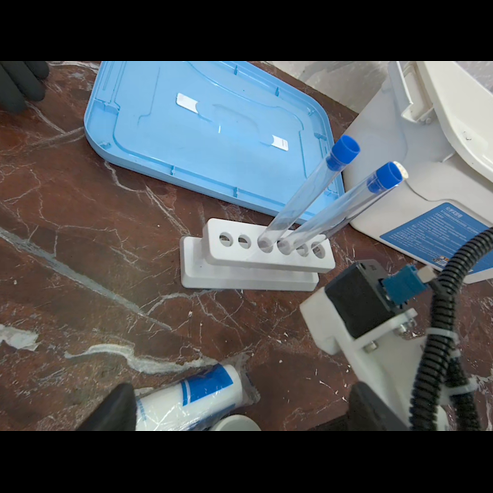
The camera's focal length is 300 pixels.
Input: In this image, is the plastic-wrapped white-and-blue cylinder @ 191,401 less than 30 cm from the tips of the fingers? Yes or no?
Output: Yes.
